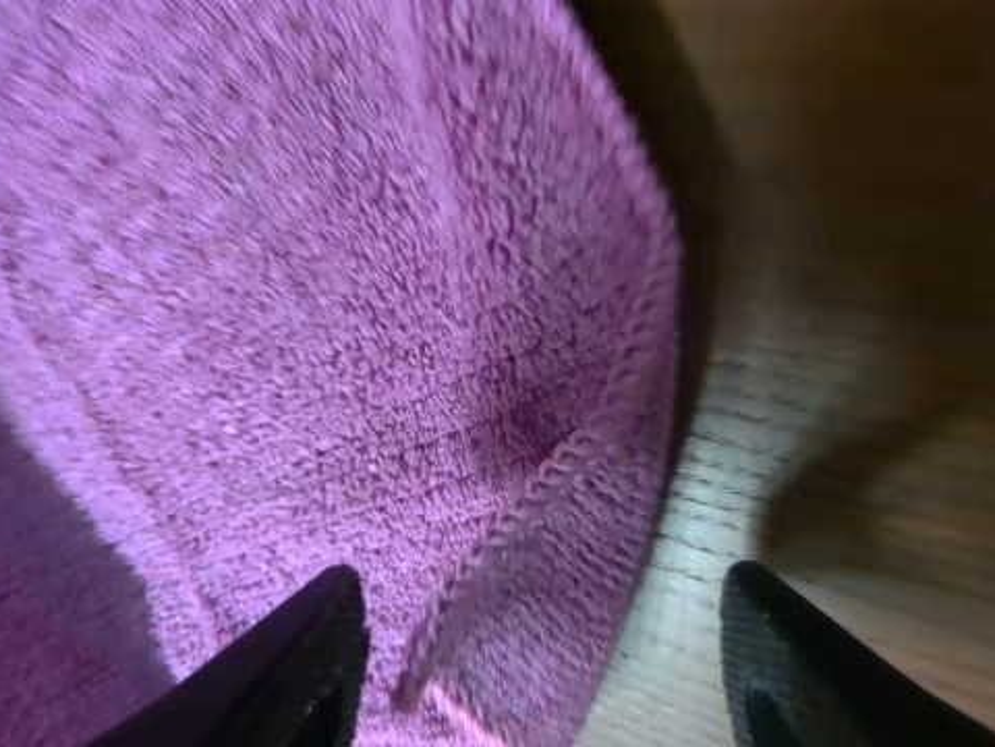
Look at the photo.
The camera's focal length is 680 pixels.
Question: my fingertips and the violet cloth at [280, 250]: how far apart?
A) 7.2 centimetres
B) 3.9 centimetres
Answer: A

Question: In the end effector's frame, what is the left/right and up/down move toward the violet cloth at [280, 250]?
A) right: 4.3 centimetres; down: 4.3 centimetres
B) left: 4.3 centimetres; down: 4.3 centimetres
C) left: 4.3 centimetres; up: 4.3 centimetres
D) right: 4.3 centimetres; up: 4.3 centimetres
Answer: C

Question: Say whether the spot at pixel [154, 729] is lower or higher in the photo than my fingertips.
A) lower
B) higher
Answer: A

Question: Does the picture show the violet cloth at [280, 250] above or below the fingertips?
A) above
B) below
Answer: A

